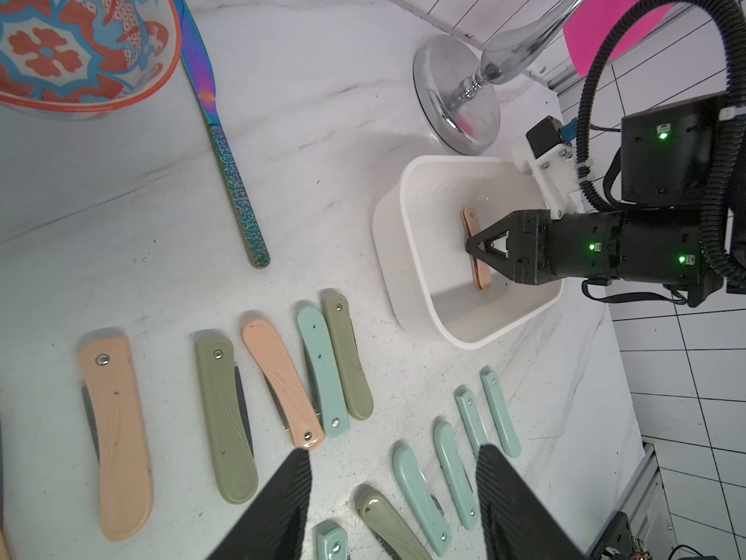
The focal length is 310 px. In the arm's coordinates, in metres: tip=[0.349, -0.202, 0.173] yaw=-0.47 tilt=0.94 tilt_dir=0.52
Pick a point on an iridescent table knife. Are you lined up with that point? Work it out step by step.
Iridescent table knife: pixel (196, 63)
Spot straight below the gripper: (382, 459)
Offset right in the image ~ -0.062 m
Offset up in the image ~ 0.234 m
Image right, in the arm's axes = (cos(yaw), sin(yaw)) = (cos(-0.47), sin(-0.47)) = (0.892, -0.453)
Image up, in the arm's axes = (-sin(yaw), cos(yaw)) = (0.453, 0.892)
Move = offset right * image right + offset up * image up = -0.062 * (0.892, -0.453) + 0.234 * (0.453, 0.892) = (0.051, 0.237) m
New position = tip + move = (0.349, -0.202) + (0.051, 0.237) = (0.400, 0.035) m
Length of the move = sqrt(0.051**2 + 0.237**2) = 0.242 m
Lined up (within 0.02 m)? 0.242 >= 0.02, so no
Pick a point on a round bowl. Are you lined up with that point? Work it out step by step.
Round bowl: pixel (63, 59)
Spot straight below the gripper: (382, 459)
Offset right in the image ~ -0.125 m
Offset up in the image ~ 0.190 m
Image right, in the arm's axes = (cos(yaw), sin(yaw)) = (cos(-0.47), sin(-0.47)) = (0.892, -0.453)
Image up, in the arm's axes = (-sin(yaw), cos(yaw)) = (0.453, 0.892)
Move = offset right * image right + offset up * image up = -0.125 * (0.892, -0.453) + 0.190 * (0.453, 0.892) = (-0.025, 0.226) m
New position = tip + move = (0.349, -0.202) + (-0.025, 0.226) = (0.324, 0.024) m
Length of the move = sqrt((-0.025)**2 + 0.226**2) = 0.227 m
Lined up (within 0.02 m)? 0.227 >= 0.02, so no
